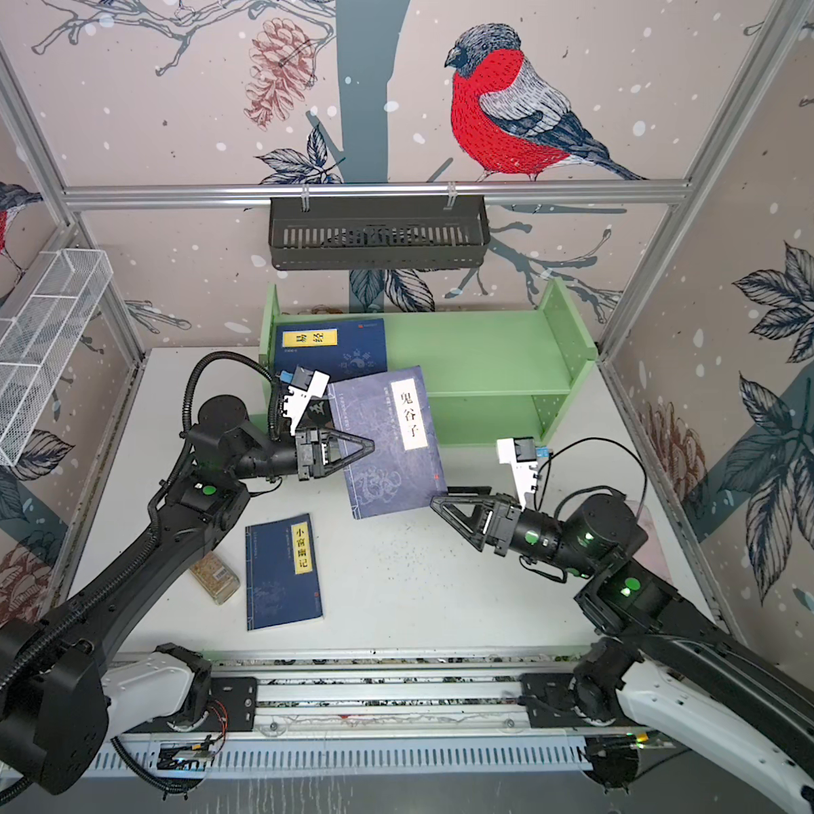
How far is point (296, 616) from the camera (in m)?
0.823
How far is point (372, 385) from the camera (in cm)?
65.4
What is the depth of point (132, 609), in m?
0.549
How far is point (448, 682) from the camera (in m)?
0.776
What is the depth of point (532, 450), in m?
0.616
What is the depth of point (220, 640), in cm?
82.3
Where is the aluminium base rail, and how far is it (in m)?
(322, 713), 0.739 m
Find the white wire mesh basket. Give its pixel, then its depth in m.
(12, 390), 0.749 m
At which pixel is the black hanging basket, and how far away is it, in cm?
(449, 230), 94.9 cm
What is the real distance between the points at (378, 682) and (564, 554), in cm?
38.6
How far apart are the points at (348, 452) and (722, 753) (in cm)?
52.1
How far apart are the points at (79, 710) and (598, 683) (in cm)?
61.4
